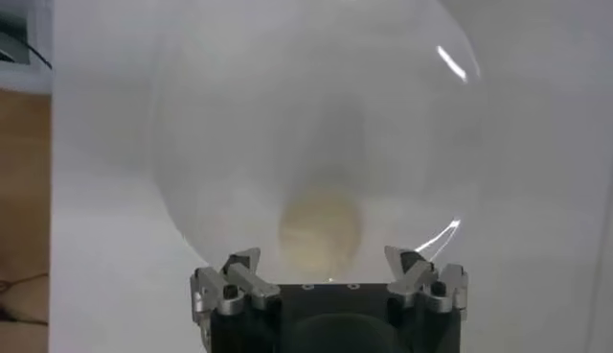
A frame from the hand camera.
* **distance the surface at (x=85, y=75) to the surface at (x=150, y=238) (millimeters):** 149
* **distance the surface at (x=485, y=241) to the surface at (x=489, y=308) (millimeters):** 82
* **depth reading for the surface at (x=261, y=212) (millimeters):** 297
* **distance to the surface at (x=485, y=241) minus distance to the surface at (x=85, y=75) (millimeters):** 82
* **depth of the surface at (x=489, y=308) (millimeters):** 358
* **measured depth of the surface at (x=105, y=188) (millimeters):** 274
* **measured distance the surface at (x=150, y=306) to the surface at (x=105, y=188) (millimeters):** 115
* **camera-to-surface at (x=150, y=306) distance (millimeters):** 289
